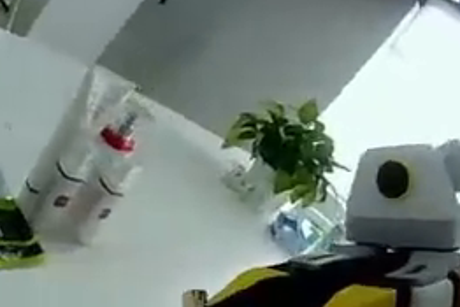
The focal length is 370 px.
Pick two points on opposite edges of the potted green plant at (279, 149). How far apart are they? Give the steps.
Physical size ≈ 33.4 cm
Endpoints: (263, 108), (302, 203)
Apparent size = √((302 - 263)² + (203 - 108)²) = 103 px
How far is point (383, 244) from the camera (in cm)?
20.7
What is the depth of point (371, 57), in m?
2.289
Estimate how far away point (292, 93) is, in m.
2.576
